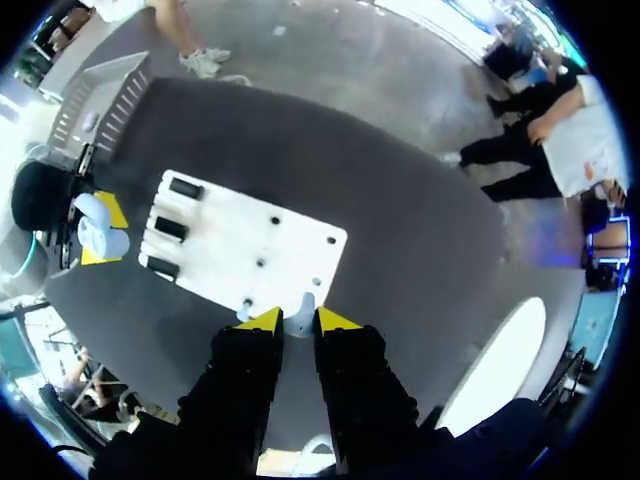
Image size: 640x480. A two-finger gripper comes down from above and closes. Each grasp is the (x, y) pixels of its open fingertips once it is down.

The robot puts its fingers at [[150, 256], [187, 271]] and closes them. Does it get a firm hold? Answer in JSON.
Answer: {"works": true}

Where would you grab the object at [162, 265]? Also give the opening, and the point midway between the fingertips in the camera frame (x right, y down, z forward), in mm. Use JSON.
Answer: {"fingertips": [[165, 279], [170, 253]], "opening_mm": 41, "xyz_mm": [-210, 50, 266]}

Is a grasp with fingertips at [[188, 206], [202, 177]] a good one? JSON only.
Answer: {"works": true}

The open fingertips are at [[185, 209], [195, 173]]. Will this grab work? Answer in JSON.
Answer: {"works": true}

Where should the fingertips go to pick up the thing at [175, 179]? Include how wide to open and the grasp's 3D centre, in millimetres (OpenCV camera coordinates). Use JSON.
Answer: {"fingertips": [[184, 204], [194, 177]], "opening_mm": 42, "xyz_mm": [-171, -62, 268]}

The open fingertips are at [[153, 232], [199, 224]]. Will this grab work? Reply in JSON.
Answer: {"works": true}

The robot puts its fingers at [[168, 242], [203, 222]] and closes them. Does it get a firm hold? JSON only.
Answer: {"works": false, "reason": "slips"}

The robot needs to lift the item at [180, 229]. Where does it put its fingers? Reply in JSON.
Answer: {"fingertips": [[171, 242], [180, 214]]}

